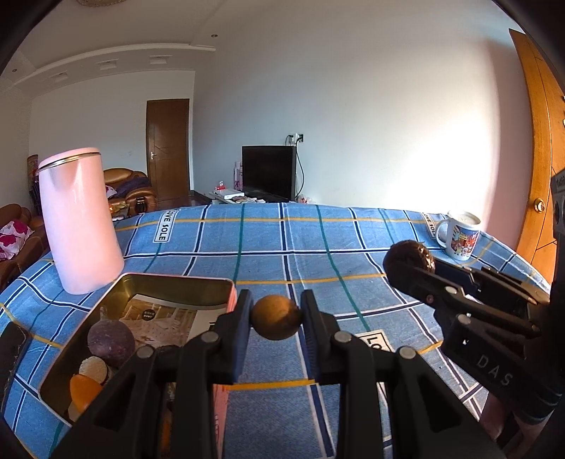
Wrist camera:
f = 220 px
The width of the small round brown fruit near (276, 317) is 2.6 cm.
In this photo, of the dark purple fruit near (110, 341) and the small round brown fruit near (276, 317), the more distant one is the dark purple fruit.
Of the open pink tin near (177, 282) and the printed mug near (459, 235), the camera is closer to the open pink tin.
